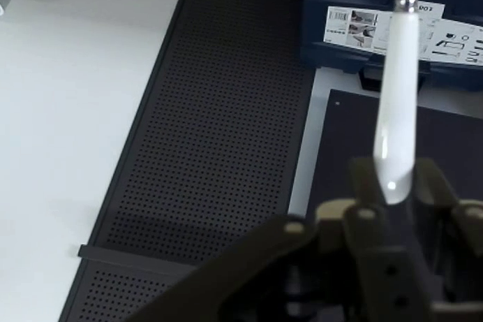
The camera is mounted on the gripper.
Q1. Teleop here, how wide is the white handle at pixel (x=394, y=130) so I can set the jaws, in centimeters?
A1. 1.1 cm

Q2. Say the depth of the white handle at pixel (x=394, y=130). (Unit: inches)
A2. 6.2 in

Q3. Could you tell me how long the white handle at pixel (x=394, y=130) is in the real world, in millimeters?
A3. 59 mm

